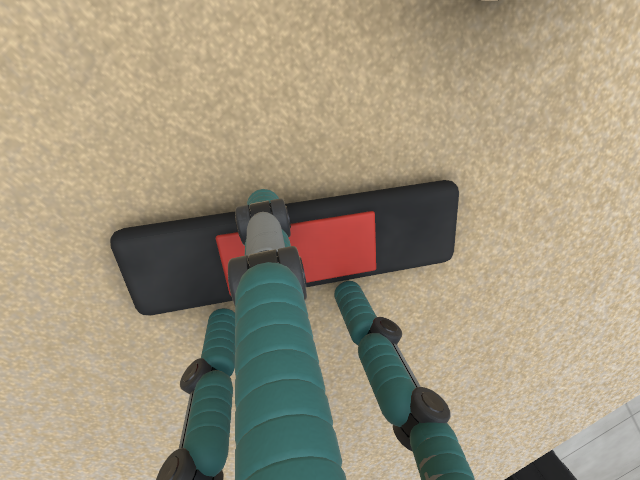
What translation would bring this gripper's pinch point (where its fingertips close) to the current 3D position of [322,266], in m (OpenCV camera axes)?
(0.021, -0.010, 0.009)

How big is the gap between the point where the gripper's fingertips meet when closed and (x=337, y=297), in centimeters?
3.3

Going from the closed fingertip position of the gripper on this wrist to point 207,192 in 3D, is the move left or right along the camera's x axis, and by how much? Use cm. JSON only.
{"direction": "left", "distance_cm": 3.7}

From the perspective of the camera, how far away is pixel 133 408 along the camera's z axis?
221 mm

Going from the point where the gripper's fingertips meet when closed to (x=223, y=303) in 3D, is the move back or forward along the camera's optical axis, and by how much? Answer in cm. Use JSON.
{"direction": "forward", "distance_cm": 2.7}

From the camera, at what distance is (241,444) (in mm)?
50

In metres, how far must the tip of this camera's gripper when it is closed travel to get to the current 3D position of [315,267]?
0.021

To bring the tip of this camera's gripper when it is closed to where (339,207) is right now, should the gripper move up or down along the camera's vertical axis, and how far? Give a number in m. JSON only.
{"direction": "up", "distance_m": 0.040}

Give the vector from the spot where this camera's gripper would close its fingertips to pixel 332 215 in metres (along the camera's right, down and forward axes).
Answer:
(0.026, -0.036, 0.001)

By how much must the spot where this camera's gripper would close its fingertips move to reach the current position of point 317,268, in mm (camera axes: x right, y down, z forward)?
(18, -9, 9)

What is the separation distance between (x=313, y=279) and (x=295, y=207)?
0.132ft

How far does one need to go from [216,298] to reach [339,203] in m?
0.082

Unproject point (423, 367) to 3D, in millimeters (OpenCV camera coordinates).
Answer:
(76, 94, 254)

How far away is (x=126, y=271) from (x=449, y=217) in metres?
0.168

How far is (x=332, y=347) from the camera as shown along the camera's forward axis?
9.04 inches

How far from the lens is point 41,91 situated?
143 millimetres

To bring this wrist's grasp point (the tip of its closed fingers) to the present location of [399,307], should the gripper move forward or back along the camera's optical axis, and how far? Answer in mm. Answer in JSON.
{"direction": "forward", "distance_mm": 52}

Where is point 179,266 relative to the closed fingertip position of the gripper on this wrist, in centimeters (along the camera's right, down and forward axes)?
(-5.0, -1.1, -0.2)

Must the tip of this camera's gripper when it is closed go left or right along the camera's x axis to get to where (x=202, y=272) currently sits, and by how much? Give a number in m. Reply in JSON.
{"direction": "left", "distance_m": 0.040}

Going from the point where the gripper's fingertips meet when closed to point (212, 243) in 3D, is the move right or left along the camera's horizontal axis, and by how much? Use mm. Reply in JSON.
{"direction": "left", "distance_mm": 33}
